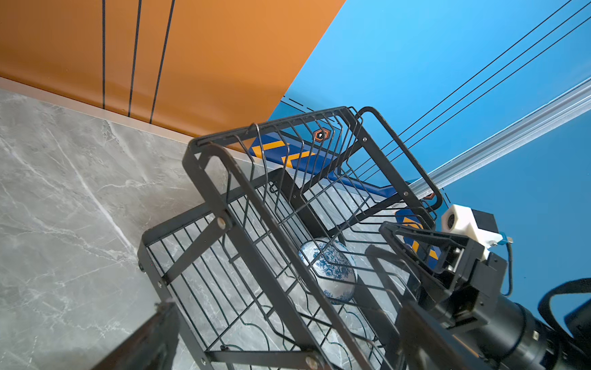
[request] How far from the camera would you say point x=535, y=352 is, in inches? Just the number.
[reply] 7.5
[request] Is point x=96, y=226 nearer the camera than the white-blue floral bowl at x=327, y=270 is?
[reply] yes
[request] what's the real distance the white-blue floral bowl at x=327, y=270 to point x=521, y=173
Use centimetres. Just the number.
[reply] 57.6
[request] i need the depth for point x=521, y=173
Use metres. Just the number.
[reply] 0.601
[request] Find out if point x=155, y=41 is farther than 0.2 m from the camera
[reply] yes
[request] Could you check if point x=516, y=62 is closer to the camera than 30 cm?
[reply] no
